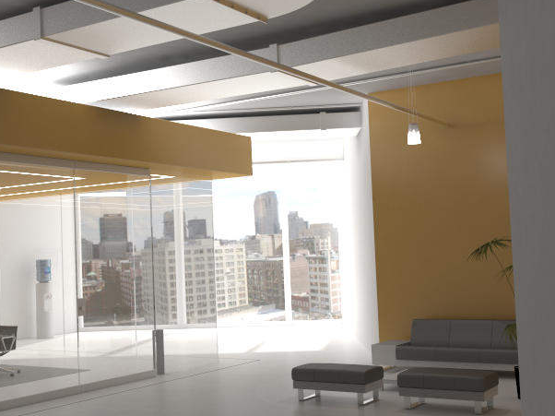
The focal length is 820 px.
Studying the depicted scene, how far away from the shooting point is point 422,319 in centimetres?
1295

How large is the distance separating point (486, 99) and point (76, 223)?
6.53 m

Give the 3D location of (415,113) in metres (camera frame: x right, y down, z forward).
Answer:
(1.96, -1.35, 11.88)

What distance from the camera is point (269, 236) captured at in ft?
71.7

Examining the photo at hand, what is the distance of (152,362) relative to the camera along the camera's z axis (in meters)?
12.7

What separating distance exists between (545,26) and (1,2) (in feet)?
18.4

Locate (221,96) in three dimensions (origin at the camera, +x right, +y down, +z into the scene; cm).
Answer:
(-77, -153, 1118)

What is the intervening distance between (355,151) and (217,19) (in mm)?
8828

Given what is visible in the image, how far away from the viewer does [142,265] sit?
12653 millimetres

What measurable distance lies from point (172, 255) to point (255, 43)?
4367 mm

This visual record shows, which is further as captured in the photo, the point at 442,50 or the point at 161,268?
the point at 161,268

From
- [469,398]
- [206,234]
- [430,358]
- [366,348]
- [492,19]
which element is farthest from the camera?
[366,348]

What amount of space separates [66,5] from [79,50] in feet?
2.42

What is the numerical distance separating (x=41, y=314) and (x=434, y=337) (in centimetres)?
592

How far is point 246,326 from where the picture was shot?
21666 mm

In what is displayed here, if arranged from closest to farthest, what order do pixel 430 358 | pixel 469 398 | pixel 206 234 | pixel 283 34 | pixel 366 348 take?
pixel 469 398, pixel 283 34, pixel 430 358, pixel 206 234, pixel 366 348

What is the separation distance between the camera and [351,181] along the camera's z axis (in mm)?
17483

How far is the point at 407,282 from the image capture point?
13454 millimetres

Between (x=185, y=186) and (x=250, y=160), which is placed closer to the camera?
(x=185, y=186)

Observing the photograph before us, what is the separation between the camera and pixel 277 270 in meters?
21.8

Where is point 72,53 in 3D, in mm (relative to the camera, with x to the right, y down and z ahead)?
(-2241, -1694, 8805)

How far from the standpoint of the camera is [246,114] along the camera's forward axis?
50.5 feet
